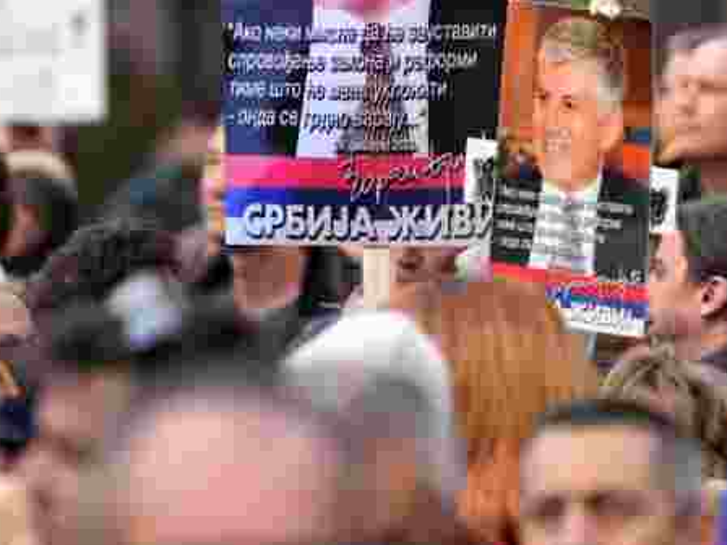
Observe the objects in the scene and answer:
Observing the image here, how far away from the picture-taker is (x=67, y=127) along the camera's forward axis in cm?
4363

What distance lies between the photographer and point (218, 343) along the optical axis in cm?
1263

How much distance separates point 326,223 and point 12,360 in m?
1.88

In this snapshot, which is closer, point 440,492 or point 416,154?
point 440,492

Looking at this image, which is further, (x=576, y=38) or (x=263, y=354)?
(x=576, y=38)

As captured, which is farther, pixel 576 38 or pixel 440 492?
pixel 576 38

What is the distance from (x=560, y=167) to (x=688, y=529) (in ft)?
18.1

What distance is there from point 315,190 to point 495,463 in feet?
10.5

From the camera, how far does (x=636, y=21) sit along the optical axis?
18.6m

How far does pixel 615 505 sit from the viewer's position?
1271cm

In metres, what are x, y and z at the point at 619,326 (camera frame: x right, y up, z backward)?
(0.55, -0.12, -18.41)

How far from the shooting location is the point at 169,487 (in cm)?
1034

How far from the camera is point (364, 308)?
54.1 feet

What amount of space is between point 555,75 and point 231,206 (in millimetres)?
818

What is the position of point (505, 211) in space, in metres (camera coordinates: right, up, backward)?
(0.31, 0.13, -18.53)

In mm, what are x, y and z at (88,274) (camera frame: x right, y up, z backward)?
(-577, -5, -18001)

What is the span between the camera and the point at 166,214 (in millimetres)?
31011

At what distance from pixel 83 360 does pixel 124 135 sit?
1469 inches

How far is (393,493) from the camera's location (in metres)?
11.3

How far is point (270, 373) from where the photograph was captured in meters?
10.9

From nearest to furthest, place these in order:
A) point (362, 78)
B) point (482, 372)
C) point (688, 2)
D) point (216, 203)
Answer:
point (482, 372), point (362, 78), point (216, 203), point (688, 2)

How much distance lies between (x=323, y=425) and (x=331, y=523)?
22cm

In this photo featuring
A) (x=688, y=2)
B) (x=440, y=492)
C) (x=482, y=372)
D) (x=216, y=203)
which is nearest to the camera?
(x=440, y=492)
